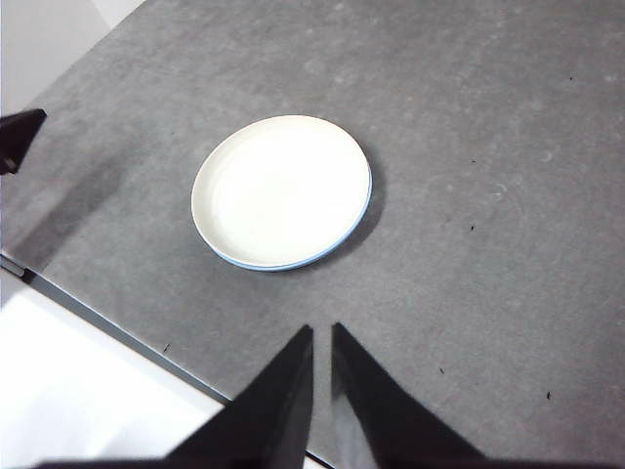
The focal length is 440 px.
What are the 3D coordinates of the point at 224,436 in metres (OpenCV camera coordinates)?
(-0.016, 0.033, 0.072)

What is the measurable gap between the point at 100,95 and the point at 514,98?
619mm

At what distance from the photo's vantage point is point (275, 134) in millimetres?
552

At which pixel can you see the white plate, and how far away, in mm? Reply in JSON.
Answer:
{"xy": [282, 190], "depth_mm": 511}

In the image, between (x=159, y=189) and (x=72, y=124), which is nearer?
(x=159, y=189)

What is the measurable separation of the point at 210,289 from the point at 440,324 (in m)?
0.240

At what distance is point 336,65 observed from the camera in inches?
24.64

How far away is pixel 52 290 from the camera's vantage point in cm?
52.2

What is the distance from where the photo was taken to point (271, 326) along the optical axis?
43.3 centimetres

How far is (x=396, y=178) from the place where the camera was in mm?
495

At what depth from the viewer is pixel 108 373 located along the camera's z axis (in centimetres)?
44.4

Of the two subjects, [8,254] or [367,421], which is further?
[8,254]

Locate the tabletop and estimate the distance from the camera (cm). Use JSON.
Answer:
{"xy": [488, 243], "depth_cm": 42.8}

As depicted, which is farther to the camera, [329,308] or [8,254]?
[8,254]

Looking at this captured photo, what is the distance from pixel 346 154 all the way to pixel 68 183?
1.300 feet

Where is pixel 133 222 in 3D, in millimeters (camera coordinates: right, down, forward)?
(-233, -13, 550)

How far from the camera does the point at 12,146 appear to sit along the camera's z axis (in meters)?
0.476

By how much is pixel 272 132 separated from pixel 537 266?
33.7 cm

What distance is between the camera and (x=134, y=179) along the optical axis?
0.591 metres
